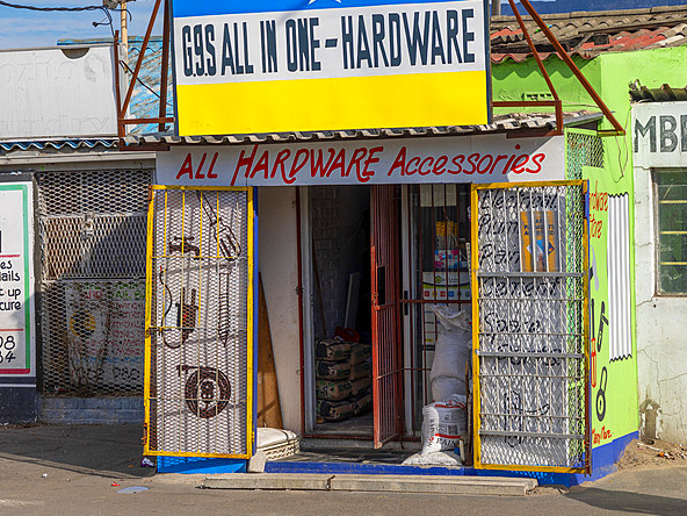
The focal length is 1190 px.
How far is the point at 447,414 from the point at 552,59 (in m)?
3.10

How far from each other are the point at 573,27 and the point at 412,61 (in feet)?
12.2

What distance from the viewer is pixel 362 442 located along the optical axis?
10647 mm

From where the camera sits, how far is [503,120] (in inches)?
354

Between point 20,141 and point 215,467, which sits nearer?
point 215,467

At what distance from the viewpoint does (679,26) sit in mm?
11158

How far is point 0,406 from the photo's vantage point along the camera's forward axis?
521 inches

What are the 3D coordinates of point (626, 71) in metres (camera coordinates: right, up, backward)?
(2.44, 1.61, -10.10)

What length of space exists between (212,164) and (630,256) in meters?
3.69

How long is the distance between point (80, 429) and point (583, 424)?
5917mm

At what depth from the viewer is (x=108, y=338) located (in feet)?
42.7

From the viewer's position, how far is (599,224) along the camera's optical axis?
938 centimetres

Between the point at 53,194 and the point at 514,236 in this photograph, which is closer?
the point at 514,236

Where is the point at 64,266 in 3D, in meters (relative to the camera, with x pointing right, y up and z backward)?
(-3.01, -0.09, -13.14)

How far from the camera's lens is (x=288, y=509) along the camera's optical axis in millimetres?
8893

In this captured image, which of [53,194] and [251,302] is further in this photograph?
[53,194]

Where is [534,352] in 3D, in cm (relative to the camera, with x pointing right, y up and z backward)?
(148, -73, -915)

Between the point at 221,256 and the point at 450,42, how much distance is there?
266 cm

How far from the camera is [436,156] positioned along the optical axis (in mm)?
9264

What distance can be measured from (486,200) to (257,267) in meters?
2.06

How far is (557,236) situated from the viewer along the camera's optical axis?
9.04m
